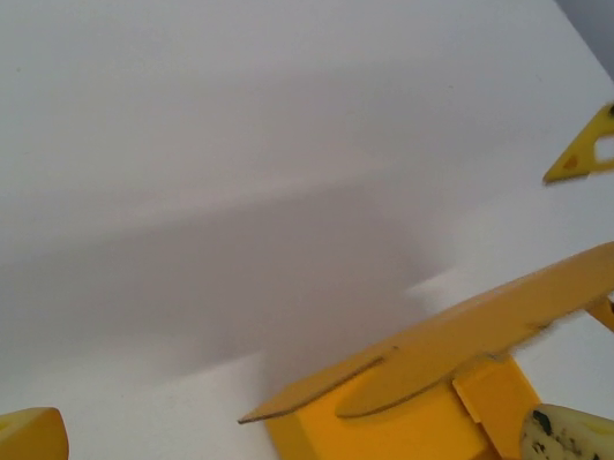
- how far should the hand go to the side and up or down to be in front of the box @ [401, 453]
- 6.9 centimetres right / 16.4 centimetres down
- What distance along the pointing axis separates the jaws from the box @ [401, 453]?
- Approximately 13.7 centimetres
